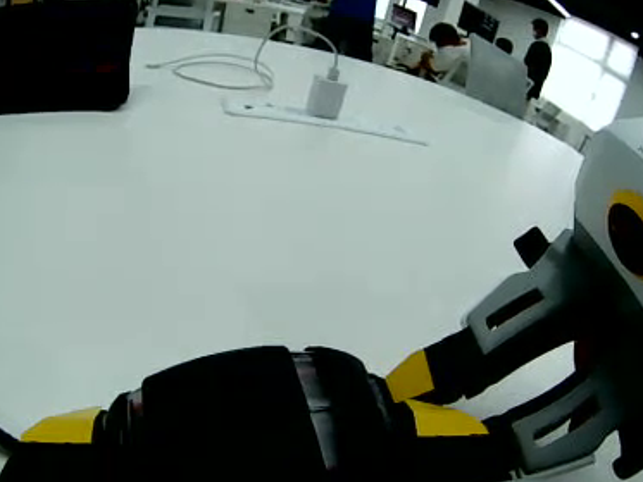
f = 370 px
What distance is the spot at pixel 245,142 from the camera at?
Roughly 35.6 cm from the viewpoint.
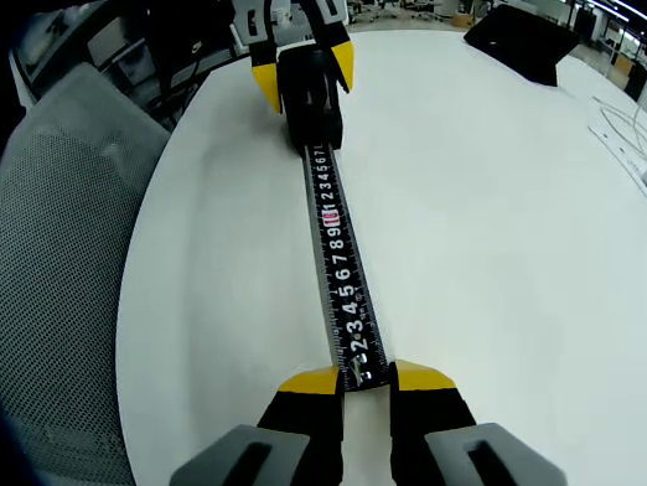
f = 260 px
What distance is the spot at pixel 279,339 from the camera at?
Roughly 14.2 cm from the viewpoint.
